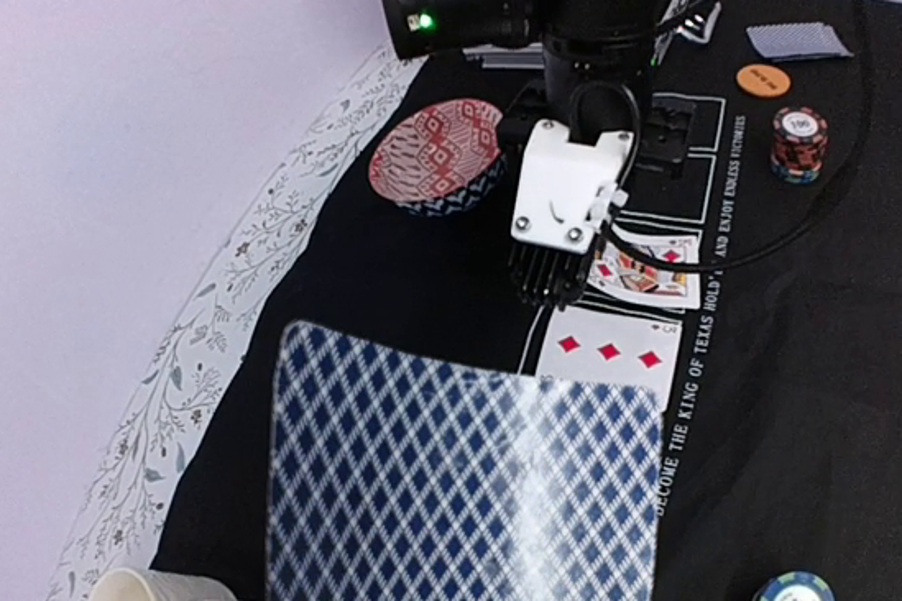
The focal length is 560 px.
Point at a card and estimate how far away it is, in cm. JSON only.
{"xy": [587, 347], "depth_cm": 35.0}
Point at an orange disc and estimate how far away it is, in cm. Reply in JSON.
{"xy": [763, 81], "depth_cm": 41.0}
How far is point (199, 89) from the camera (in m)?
0.464
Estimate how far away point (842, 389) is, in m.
0.290
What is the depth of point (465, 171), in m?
0.455
